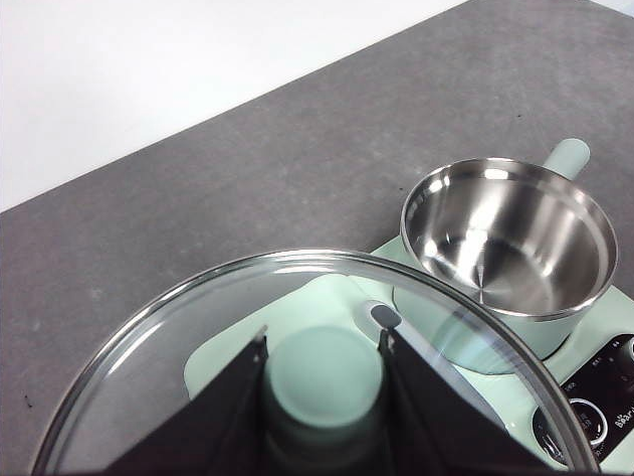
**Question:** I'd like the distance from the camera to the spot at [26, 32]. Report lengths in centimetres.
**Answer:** About 48.5 centimetres.

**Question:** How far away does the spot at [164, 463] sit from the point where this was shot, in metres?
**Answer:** About 0.069 metres.

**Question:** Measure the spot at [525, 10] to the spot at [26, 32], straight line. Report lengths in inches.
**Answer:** About 31.3 inches.

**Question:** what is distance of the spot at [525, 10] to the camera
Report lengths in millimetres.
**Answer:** About 832 millimetres.

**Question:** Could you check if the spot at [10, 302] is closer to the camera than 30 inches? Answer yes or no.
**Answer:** Yes.

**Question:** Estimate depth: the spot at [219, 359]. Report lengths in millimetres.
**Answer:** About 176 millimetres.

